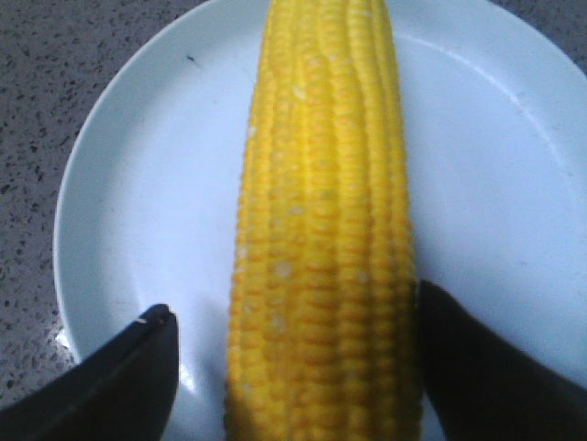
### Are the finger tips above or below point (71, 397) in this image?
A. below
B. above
B.

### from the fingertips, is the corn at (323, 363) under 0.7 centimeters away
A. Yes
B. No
B.

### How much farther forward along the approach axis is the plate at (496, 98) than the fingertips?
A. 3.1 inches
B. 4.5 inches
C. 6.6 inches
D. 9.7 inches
A.

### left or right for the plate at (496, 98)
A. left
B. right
B.

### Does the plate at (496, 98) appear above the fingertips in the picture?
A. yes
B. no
A.

